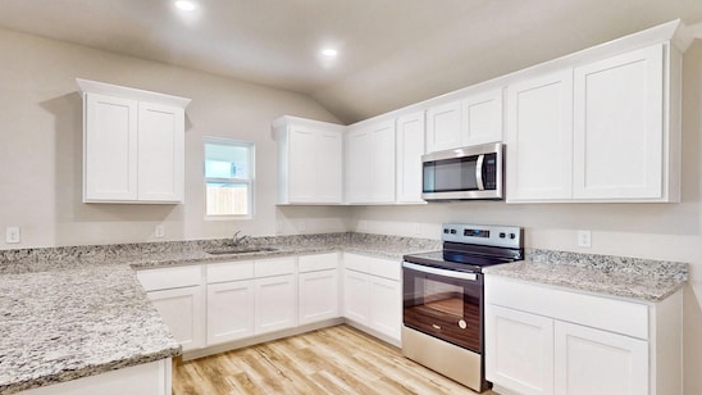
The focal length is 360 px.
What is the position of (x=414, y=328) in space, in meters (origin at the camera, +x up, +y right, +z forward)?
(-1.11, 0.53, 3.03)

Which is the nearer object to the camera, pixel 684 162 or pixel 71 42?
pixel 684 162

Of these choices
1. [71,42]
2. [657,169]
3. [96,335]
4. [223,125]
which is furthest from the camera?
[223,125]

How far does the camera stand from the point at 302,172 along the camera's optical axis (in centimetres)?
404

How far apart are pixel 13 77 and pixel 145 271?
6.01 feet

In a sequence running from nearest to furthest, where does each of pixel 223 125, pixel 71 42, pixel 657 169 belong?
pixel 657 169 < pixel 71 42 < pixel 223 125

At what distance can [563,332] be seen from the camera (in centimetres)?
215

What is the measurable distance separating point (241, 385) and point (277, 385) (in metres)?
0.27

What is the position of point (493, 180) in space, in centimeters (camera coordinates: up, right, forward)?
(13, 108, 279)

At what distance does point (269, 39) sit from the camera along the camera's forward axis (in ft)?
9.77

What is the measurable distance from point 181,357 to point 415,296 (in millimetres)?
2107

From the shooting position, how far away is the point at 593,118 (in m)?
2.31

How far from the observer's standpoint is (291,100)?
4.32m

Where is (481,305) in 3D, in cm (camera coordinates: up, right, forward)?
(-76, 90, 254)

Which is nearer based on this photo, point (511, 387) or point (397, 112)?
point (511, 387)

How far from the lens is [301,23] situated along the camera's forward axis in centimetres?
274

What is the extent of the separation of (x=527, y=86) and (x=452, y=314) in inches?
68.6

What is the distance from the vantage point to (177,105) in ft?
10.5

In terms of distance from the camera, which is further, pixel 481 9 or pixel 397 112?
pixel 397 112

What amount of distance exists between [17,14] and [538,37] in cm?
375

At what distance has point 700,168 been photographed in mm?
2201

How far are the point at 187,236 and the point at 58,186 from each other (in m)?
1.12

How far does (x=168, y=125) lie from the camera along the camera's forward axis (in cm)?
314
